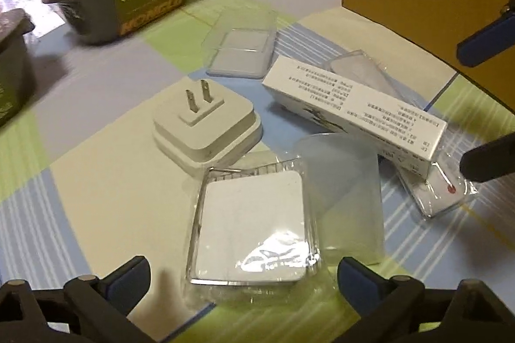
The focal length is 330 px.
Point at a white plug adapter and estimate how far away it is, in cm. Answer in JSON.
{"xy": [208, 125], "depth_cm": 20.5}
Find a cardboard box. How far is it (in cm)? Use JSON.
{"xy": [404, 135], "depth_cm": 16.4}
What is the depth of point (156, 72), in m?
0.289
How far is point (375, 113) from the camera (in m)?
0.175
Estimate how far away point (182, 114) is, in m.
0.207
